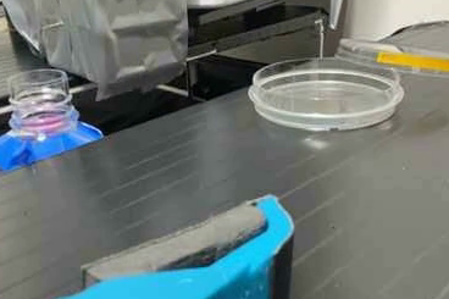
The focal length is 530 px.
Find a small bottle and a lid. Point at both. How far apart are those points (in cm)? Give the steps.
Small bottle: at (48, 128), depth ≈ 31.5 cm
Lid: at (308, 94), depth ≈ 34.2 cm
Gap in the image plane ≈ 16.0 cm
Depth gap = 34.2 - 31.5 = 2.7 cm
Straight-line distance = sqrt(gap in the image plane^2 + depth gap^2) = sqrt(16.0^2 + 2.7^2) = 16.2 cm
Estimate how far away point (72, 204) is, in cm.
23.3
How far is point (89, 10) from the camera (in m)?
0.392
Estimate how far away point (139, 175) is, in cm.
25.9
